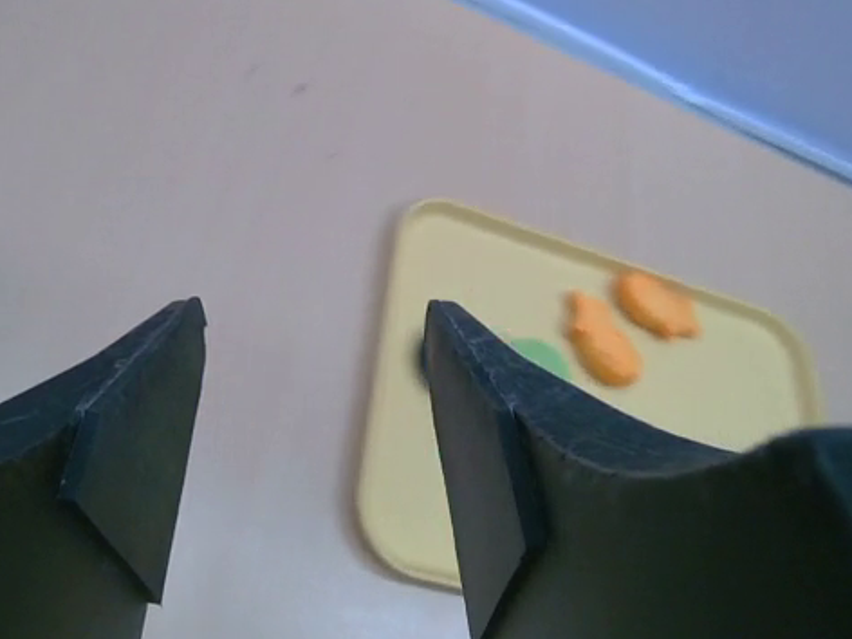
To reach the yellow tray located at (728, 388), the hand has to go right.
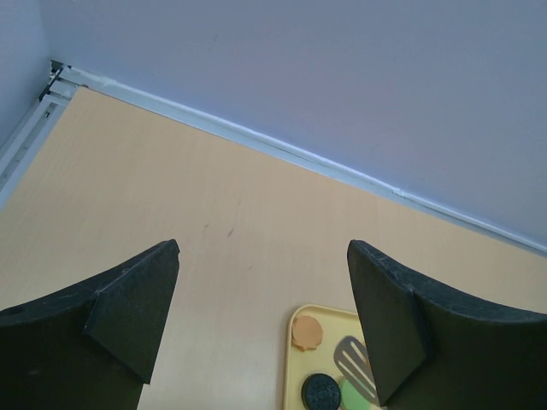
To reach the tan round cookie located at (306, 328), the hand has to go right.
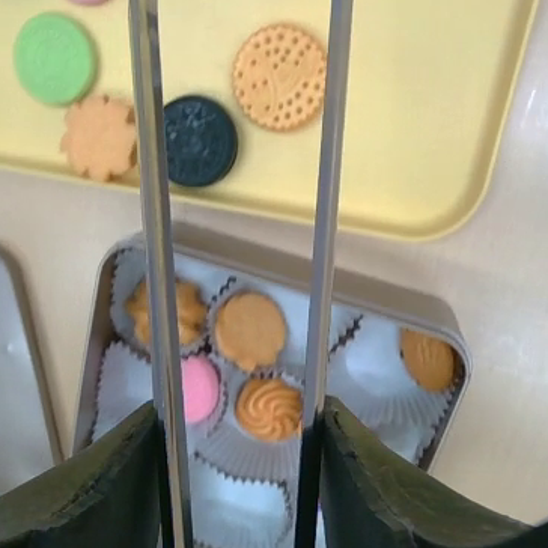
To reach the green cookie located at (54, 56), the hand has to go left.
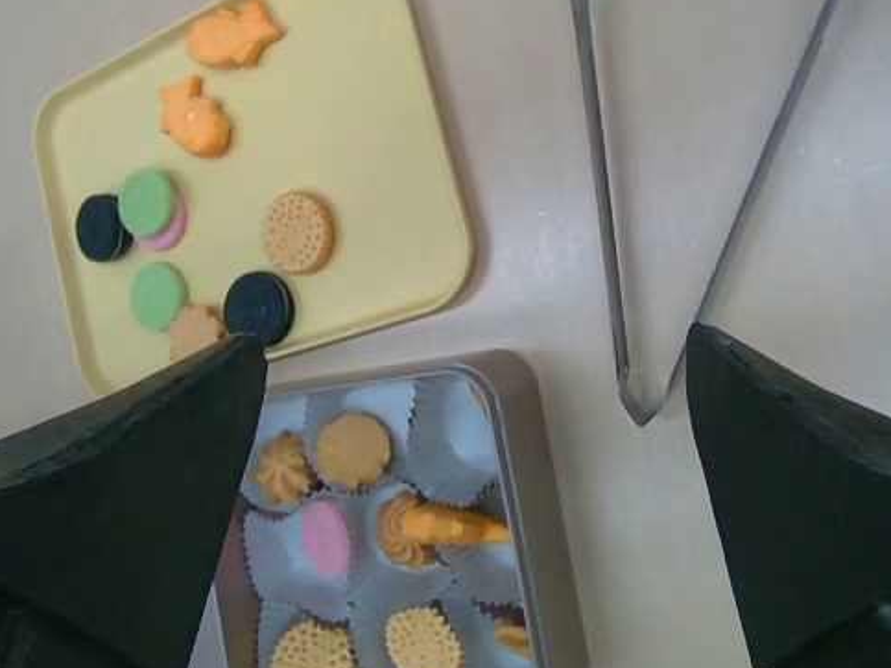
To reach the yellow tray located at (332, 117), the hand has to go left.
